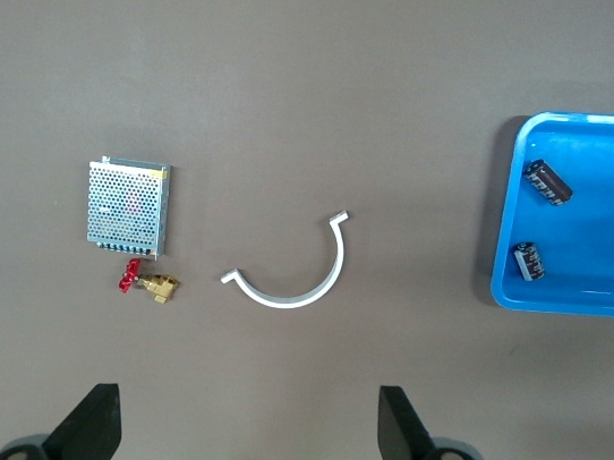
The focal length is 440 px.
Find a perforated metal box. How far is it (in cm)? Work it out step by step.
Location: (128, 190)
Endpoints: (123, 251), (130, 161)
Size in pixels = sqrt((130 - 123)^2 + (251 - 161)^2) = 90 px
Real size ≈ 12.4 cm
Distance = focal length * real size / size in pixels = 440 * 12.4 / 90 = 60.6 cm
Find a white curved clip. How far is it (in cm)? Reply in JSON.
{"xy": [312, 296], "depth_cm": 62.1}
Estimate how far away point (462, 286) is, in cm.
62.9
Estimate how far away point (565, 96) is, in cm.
56.6
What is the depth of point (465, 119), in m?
0.579
